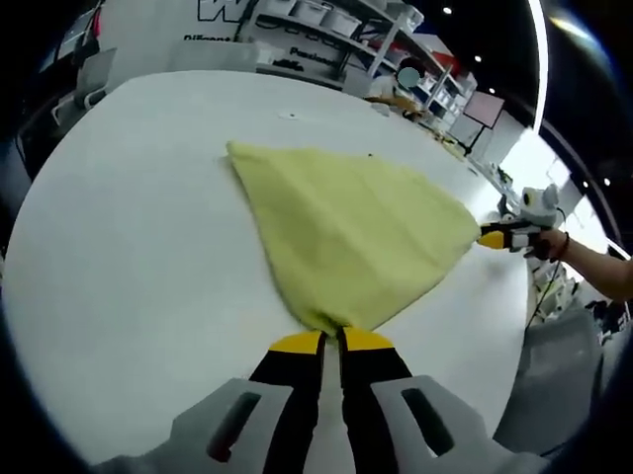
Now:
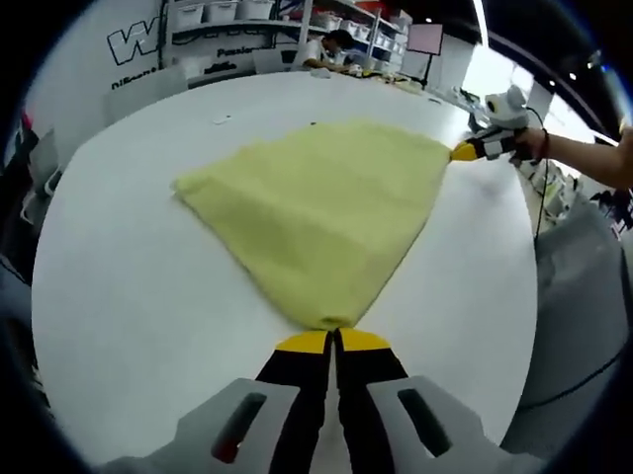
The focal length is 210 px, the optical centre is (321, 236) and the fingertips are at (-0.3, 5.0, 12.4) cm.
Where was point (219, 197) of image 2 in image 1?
[269, 180]
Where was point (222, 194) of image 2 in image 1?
[273, 178]
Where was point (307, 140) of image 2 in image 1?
[361, 168]
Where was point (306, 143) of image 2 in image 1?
[360, 170]
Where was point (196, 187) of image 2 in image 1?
[250, 158]
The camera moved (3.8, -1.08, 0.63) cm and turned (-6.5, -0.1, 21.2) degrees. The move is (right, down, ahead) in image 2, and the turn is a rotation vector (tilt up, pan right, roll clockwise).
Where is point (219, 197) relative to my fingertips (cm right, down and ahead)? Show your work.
Same point in image 1: (269, 180)
Lens distortion: too large to triangulate
Depth by eye ~ 17.7 cm
Right of the camera ~ -9.5 cm
Down from the camera ~ -3.6 cm
From the fingertips = (right, down, depth) - fingertips = (-9.5, -3.6, 17.7) - (-0.3, 5.0, 12.4) = (-9.2, -8.6, 5.3) cm
Between the fingers? no
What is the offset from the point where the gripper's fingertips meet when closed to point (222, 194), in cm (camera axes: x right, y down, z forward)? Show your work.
Same point in image 1: (273, 178)
Lens distortion: too large to triangulate
Depth by eye ~ 17.9 cm
Right of the camera ~ -9.3 cm
Down from the camera ~ -4.0 cm
From the fingertips = (right, down, depth) - fingertips = (-9.3, -4.0, 17.9) - (-0.3, 5.0, 12.4) = (-9.0, -9.0, 5.5) cm
Between the fingers? no
